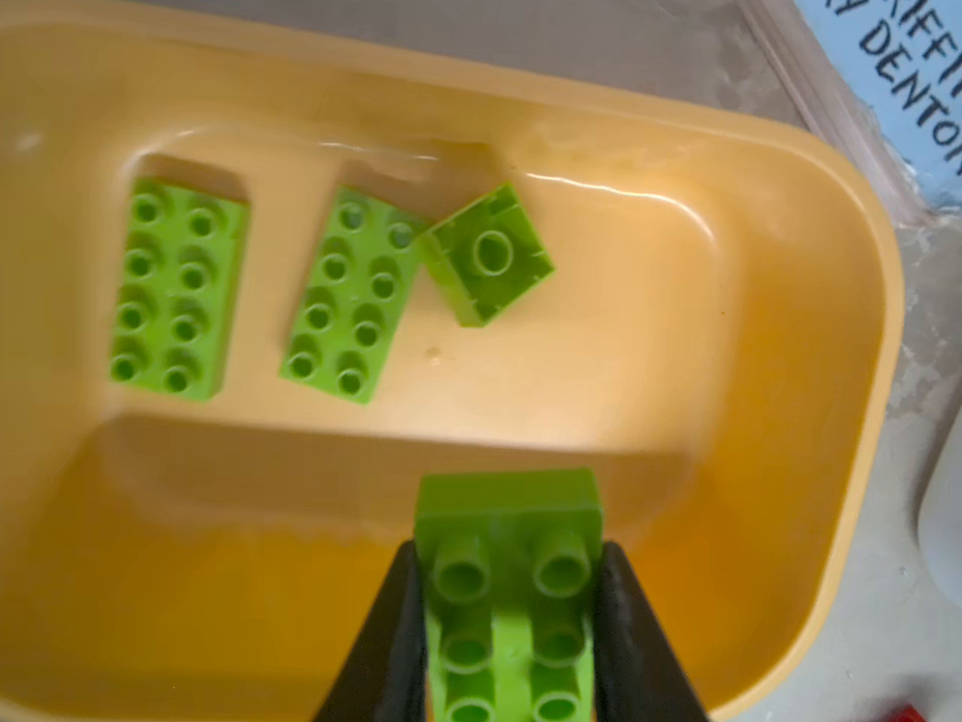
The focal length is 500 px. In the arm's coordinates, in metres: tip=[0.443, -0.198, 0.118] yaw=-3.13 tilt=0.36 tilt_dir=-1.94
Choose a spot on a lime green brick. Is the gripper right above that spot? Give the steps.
Lime green brick: at (506, 507)
Spot straight below the gripper: (528, 572)
Gap right in the image ≈ -0.005 m
Gap up in the image ≈ 0.020 m
Image right, in the arm's axes = (cos(yaw), sin(yaw)) = (cos(-3.13), sin(-3.13)) = (-1.000, -0.012)
Image up, in the arm's axes = (-sin(yaw), cos(yaw)) = (0.012, -1.000)
Move = gap right × image right + gap up × image up = -0.005 × (-1.000, -0.012) + 0.020 × (0.012, -1.000) = (0.005, -0.020) m
Goal = tip + move = (0.443, -0.198) + (0.005, -0.020) = (0.448, -0.218) m
Length of the move = √(0.005² + (-0.020)²) = 0.021 m
Lined up (within 0.02 m)? 0.021 ≥ 0.02, so no
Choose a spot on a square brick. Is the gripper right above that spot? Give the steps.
Square brick: at (488, 252)
Spot straight below the gripper: (528, 572)
Gap right in the image ≈ -0.002 m
Gap up in the image ≈ 0.053 m
Image right, in the arm's axes = (cos(yaw), sin(yaw)) = (cos(-3.13), sin(-3.13)) = (-1.000, -0.012)
Image up, in the arm's axes = (-sin(yaw), cos(yaw)) = (0.012, -1.000)
Move = gap right × image right + gap up × image up = -0.002 × (-1.000, -0.012) + 0.053 × (0.012, -1.000) = (0.003, -0.053) m
Goal = tip + move = (0.443, -0.198) + (0.003, -0.053) = (0.446, -0.251) m
Length of the move = √(0.003² + (-0.053)²) = 0.053 m
Lined up (within 0.02 m)? 0.053 ≥ 0.02, so no
